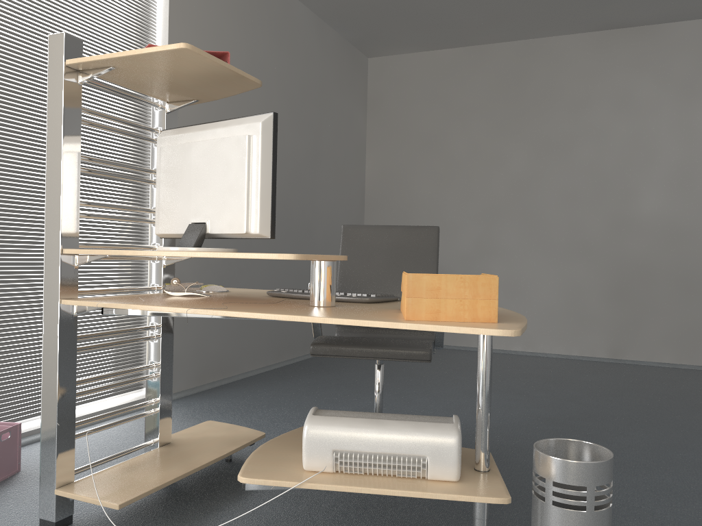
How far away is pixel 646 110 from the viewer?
5357 millimetres

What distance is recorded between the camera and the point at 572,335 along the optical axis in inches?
220

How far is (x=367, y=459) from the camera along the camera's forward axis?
5.52ft

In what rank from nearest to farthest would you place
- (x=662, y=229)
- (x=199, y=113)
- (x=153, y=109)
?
(x=153, y=109), (x=199, y=113), (x=662, y=229)

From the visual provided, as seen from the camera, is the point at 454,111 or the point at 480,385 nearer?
the point at 480,385

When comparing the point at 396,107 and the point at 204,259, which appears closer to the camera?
the point at 204,259

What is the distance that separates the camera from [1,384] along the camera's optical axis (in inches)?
107

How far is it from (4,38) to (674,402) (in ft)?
14.0

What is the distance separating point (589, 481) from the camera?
1.58 m

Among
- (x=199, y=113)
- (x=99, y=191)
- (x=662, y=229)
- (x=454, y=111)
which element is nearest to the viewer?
(x=99, y=191)

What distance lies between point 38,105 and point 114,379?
1.48 metres

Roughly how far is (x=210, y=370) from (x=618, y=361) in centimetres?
360

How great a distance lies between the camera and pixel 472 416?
3.43 m

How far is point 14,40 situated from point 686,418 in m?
4.02

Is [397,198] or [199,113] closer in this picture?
[199,113]

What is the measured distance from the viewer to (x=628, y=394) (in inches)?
162

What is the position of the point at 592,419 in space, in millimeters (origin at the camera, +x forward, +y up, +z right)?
(3433, -885, 1365)

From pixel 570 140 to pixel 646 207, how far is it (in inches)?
35.7

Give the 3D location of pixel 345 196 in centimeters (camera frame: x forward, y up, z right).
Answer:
(597, 65, -5)

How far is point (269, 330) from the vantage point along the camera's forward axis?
15.5 ft

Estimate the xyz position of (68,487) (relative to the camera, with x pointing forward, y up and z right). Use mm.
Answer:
(1910, -707, -886)

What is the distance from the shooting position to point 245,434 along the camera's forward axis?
8.28 ft

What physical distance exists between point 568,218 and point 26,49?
14.9 ft
